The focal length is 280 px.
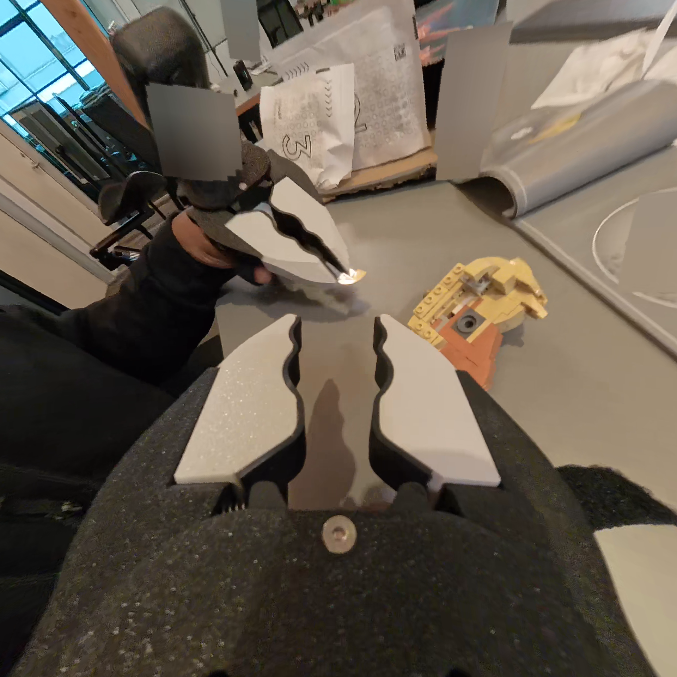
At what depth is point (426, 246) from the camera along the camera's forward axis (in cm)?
26.5

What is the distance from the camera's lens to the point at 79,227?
2.81 metres

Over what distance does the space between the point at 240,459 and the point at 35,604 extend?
19.7 centimetres

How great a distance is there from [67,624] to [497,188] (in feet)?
1.15

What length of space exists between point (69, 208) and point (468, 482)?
4.11 meters

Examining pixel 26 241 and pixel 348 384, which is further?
pixel 26 241

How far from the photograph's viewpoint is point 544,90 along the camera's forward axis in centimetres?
32.0

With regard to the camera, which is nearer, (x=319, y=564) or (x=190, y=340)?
(x=319, y=564)

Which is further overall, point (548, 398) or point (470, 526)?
point (548, 398)

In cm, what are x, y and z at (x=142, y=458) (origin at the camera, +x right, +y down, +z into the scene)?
(-4.5, 2.8, 6.5)

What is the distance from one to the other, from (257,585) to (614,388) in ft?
0.64

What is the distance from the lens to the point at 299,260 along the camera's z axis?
20.2cm

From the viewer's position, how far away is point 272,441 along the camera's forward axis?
70 millimetres

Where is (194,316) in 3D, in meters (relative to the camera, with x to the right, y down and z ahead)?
(-0.165, -0.026, 0.325)

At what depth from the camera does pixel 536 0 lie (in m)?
0.49

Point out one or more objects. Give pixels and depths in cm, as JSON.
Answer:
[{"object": "tan-and-brown brick model", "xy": [483, 311], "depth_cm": 16.3}, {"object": "worktop", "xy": [403, 227], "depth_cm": 29.4}]

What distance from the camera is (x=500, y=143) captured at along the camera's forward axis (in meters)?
0.30

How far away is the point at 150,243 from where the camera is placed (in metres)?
0.29
